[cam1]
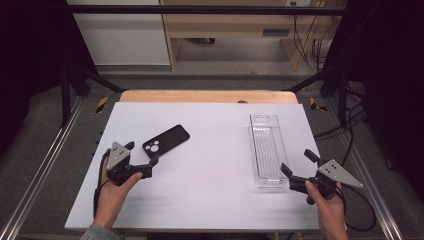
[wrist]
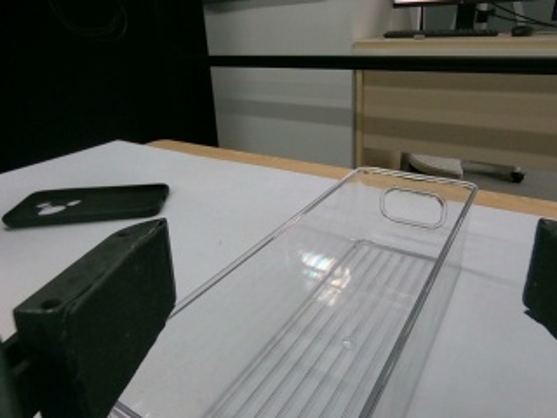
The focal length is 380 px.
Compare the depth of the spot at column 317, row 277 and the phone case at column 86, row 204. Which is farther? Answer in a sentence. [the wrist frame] When the spot at column 317, row 277 and the phone case at column 86, row 204 are compared by camera distance, the farther is the phone case at column 86, row 204.
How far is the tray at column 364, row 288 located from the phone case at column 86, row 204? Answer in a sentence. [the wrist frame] Going straight from the tray at column 364, row 288 to the phone case at column 86, row 204 covers 36.0 cm.
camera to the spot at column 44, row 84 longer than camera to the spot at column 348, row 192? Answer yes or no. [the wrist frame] Yes
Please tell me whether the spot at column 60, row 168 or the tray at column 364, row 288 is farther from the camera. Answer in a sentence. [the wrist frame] Depth comparison of the spot at column 60, row 168 and the tray at column 364, row 288: the farther is the spot at column 60, row 168.
